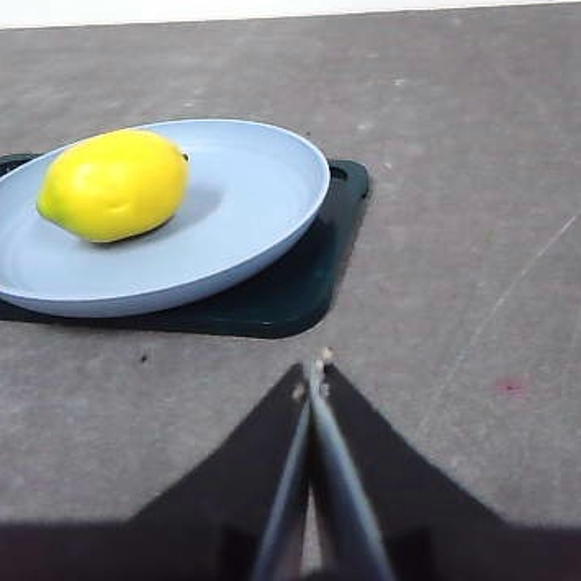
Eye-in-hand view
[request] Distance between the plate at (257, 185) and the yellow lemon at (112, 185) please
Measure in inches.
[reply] Around 3.7 inches.
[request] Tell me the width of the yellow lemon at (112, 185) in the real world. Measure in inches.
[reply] About 2.1 inches.
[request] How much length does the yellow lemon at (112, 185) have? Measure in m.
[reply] That's around 0.078 metres.
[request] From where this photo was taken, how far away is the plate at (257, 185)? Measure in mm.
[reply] 429 millimetres.
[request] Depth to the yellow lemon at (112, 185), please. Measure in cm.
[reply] Maybe 36.2 centimetres.
